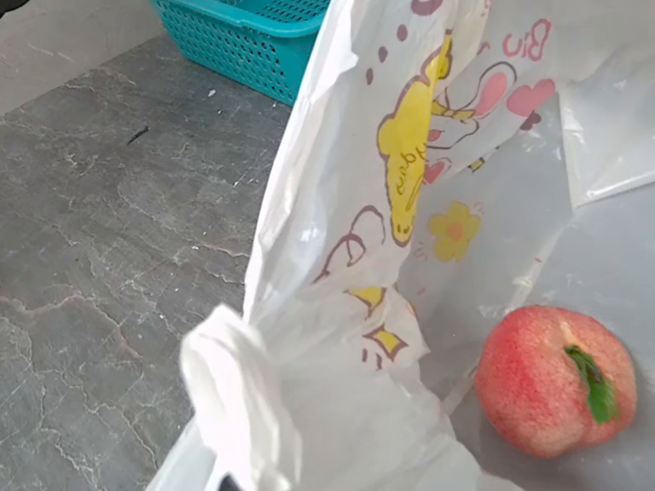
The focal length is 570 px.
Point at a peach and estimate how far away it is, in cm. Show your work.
Position in the image: (558, 371)
Edges: (479, 400), (628, 356)
Apparent span = √((628 - 479)² + (400 - 356)²) = 155 px
Actual span ≈ 6.9 cm
Distance = focal length × actual span / apparent span = 570 × 6.9 / 155 = 25.4 cm
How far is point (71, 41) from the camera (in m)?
0.716
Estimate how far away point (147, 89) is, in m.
0.600
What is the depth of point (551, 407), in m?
0.251
